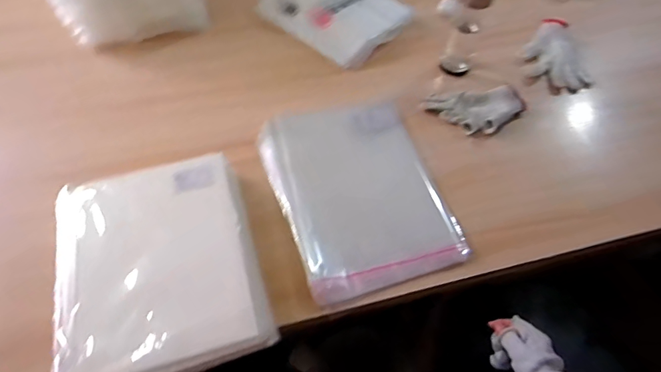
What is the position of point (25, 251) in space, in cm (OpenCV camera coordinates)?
(-47.2, 10.2, 66.5)

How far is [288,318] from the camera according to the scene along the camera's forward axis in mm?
606

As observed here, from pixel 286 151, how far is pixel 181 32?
430mm

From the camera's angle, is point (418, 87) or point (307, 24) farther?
point (307, 24)

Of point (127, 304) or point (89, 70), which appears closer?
point (127, 304)

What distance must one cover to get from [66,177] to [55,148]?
0.08 meters

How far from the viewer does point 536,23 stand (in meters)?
1.02

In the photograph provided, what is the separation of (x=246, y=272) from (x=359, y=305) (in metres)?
0.17

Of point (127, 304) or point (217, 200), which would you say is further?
point (217, 200)

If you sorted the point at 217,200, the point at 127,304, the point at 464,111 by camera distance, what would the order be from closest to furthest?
1. the point at 127,304
2. the point at 217,200
3. the point at 464,111

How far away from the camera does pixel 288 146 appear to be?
29.95 inches

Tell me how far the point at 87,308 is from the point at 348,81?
1.916 ft

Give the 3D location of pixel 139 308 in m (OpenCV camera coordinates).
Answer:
(-0.242, 0.155, 0.545)

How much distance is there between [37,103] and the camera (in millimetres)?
858

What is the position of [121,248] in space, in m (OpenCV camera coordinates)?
(-0.288, 0.086, 0.590)

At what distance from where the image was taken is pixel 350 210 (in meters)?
0.71

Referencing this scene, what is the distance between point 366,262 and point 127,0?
71.8cm

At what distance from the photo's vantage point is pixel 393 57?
88.1cm

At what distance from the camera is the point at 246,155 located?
30.25 inches

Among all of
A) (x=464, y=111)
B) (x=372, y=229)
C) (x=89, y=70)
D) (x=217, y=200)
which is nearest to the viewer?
(x=217, y=200)

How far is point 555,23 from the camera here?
92.9 cm

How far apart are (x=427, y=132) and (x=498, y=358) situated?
412 mm

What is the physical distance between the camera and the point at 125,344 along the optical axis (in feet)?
1.70
